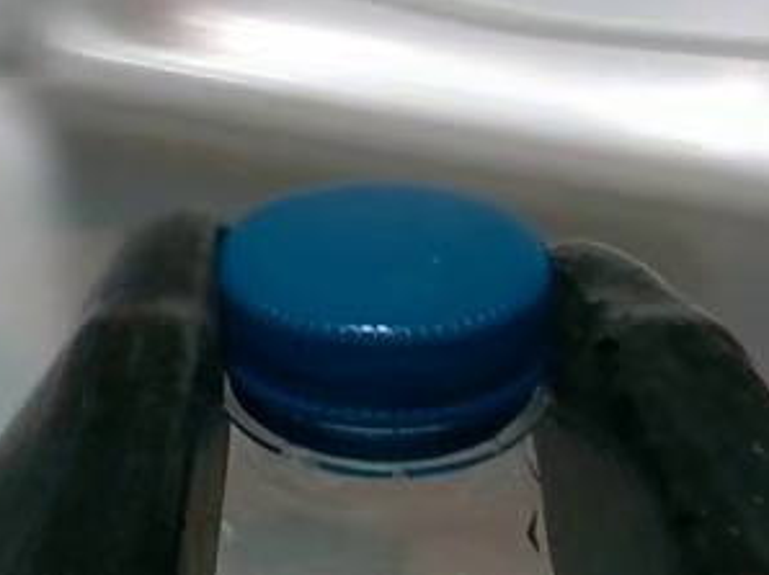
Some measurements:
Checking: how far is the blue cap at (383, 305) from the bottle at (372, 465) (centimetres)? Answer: approximately 1.3 cm
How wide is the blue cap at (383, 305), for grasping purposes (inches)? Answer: approximately 1.0 in
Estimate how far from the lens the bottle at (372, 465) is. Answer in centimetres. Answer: approximately 8.1 cm
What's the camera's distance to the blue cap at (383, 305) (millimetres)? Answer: approximately 80 mm
